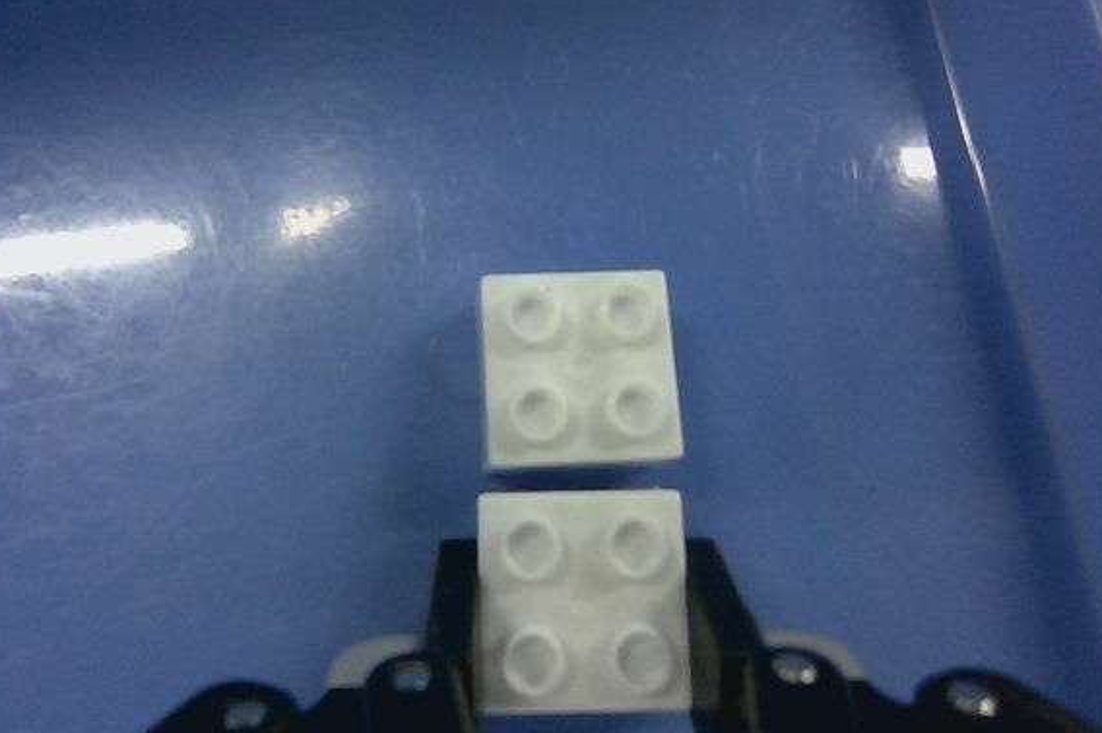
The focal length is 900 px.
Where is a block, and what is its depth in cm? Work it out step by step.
Pixel: (581, 605)
Edge pixels: (478, 604), (683, 599)
Span in the image = sqrt((683 - 478)^2 + (604 - 599)^2) = 205 px
Real span: about 3.1 cm
Depth = focal length * real span / span in the image = 900 * 3.1 / 205 = 13.6 cm
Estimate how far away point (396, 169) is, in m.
0.179
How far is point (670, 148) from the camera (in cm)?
18.4
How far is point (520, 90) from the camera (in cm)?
18.5
